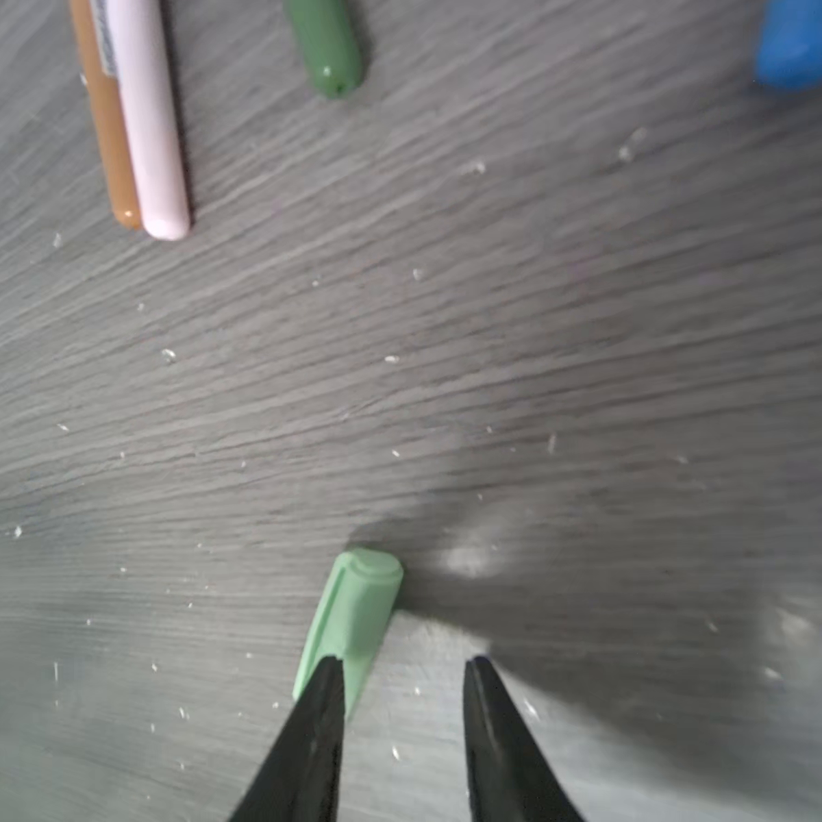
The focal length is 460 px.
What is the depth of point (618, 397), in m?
0.08
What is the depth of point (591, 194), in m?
0.08
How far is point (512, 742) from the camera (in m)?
0.07
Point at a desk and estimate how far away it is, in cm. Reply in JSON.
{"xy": [632, 357], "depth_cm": 7.9}
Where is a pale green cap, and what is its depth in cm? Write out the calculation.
Location: (358, 604)
Edges: (313, 617), (383, 641)
Size in pixels = √((383 − 313)² + (641 − 617)²) = 74 px
Physical size ≈ 1.8 cm
Depth = focal length × physical size / size in pixels = 460 × 1.8 / 74 = 11.2 cm
